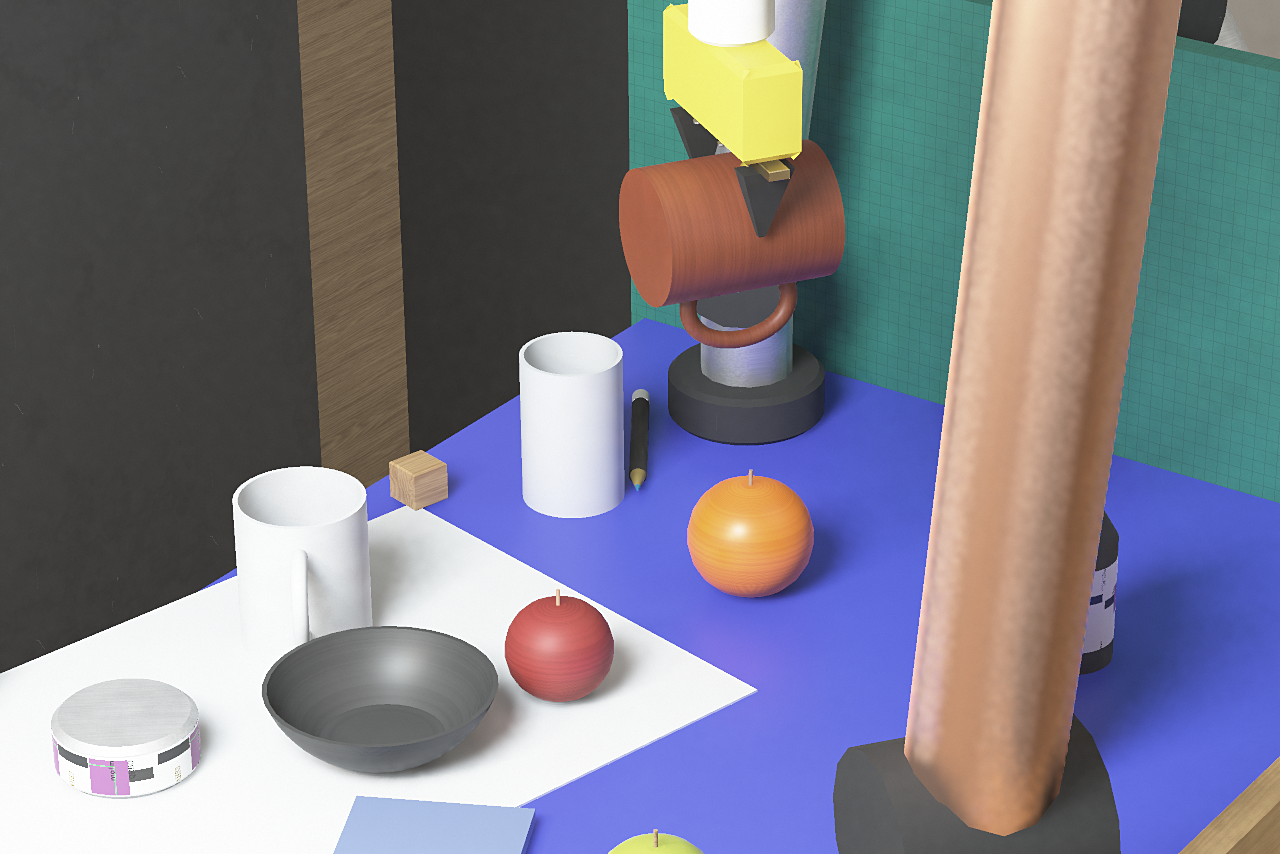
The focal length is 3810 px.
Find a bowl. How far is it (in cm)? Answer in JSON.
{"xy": [380, 696], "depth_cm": 227.2}
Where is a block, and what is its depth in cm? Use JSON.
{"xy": [418, 480], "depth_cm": 248.8}
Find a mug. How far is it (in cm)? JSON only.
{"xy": [718, 240], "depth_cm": 208.3}
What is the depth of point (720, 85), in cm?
205.6
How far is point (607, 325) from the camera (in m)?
4.030
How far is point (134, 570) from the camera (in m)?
2.889
